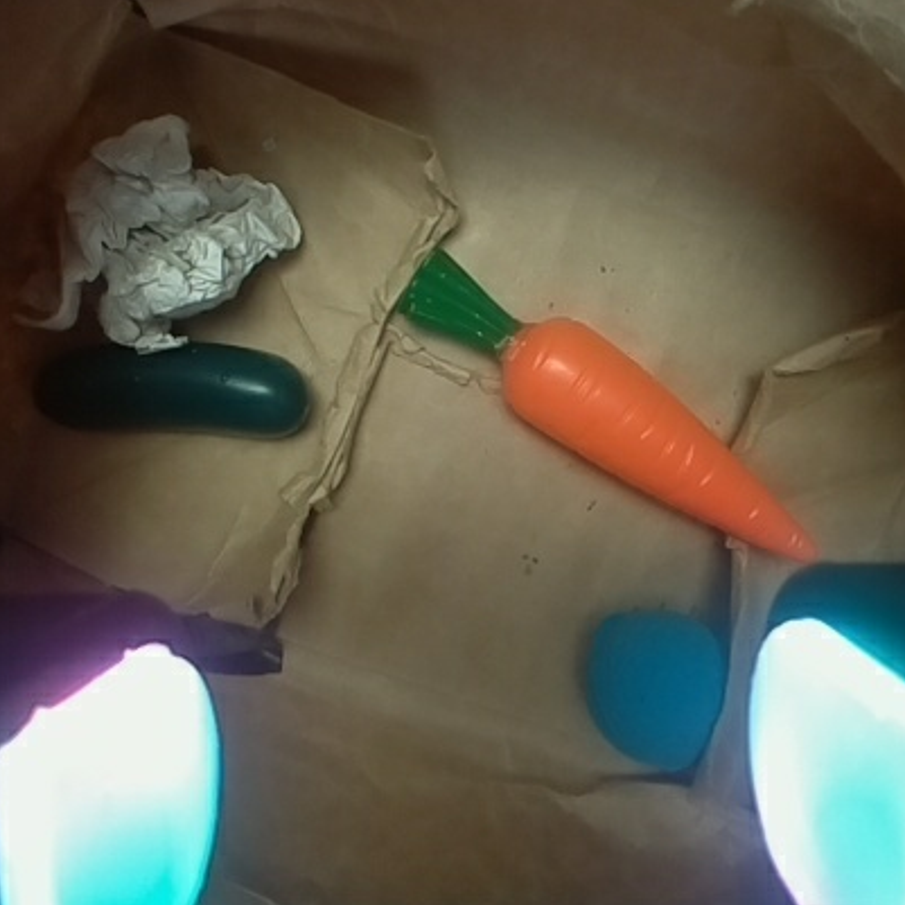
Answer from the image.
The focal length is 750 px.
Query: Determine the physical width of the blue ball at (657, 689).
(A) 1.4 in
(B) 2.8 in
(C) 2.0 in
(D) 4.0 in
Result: (A)
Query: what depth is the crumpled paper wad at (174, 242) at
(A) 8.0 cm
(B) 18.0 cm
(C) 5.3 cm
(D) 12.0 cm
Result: (B)
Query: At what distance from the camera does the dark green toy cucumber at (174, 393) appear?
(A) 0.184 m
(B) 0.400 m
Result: (A)
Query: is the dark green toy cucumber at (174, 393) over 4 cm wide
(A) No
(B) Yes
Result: (A)
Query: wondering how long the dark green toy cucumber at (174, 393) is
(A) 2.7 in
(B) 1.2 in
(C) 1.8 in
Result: (A)
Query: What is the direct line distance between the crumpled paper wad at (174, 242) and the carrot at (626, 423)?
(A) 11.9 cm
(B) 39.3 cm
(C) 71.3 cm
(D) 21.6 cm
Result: (A)
